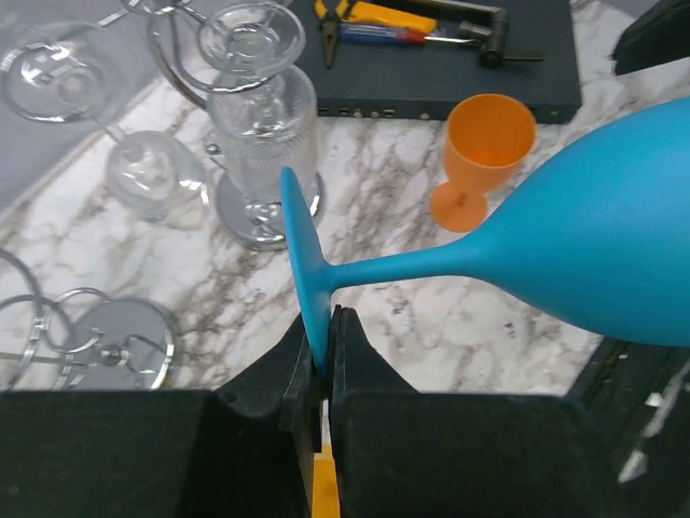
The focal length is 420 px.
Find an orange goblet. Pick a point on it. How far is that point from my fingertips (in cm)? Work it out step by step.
Where the fingertips would meet: at (329, 318), depth ≈ 14.9 cm
Orange goblet: at (492, 128), depth ≈ 43.8 cm
Ahead = object depth − fingertip depth = 43.8 − 14.9 = 28.9 cm
Right of the fingertips ≈ 15.6 cm
Down from the fingertips ≈ -16.0 cm
Straight-line distance = √(ahead² + right² + down²) = √(28.9² + 15.6² + (-16.0)²) = 36.5 cm
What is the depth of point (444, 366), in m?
0.496
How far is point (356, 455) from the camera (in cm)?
3.2
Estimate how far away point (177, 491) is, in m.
0.033
